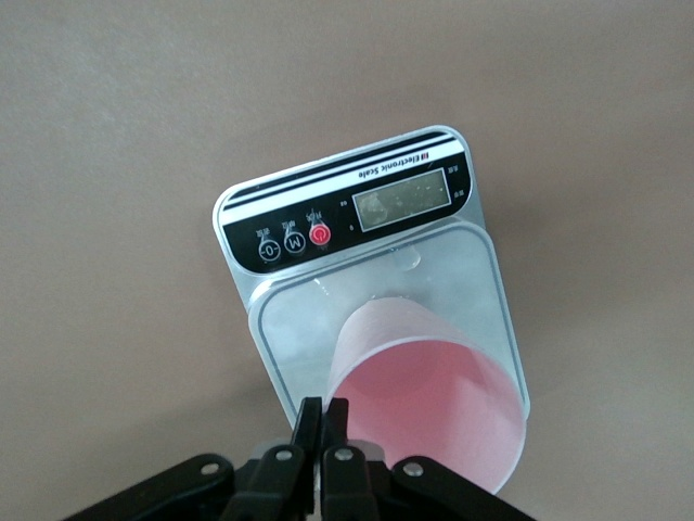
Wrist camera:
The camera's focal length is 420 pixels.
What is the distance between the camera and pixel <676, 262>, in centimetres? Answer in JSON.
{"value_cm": 30.0}

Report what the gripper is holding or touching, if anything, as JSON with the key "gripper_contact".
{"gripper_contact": "pink cup"}

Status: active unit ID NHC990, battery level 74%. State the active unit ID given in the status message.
The active unit ID is NHC990.

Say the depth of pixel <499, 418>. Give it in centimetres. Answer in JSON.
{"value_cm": 17.5}

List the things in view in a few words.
Digital scale, pink cup, black gripper

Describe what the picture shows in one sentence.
A black gripper is at the rim of a pink cup on an electronic scale, which sits on a plain beige-brown surface.

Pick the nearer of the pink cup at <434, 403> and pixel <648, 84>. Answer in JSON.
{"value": "pink cup at <434, 403>"}

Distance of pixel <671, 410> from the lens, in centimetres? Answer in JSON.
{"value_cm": 33.3}

